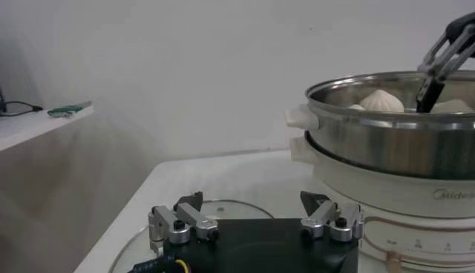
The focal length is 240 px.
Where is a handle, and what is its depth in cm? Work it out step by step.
Position in the image: (300, 118)
Endpoints: (285, 117), (317, 117)
Size in the image = 317 − 285 = 32 px
Physical size ≈ 4.7 cm
Depth = focal length × physical size ÷ size in the image = 240 × 4.7 ÷ 32 = 35.2 cm
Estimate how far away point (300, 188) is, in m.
0.536
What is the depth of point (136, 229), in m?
0.472
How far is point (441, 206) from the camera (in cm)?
26.3
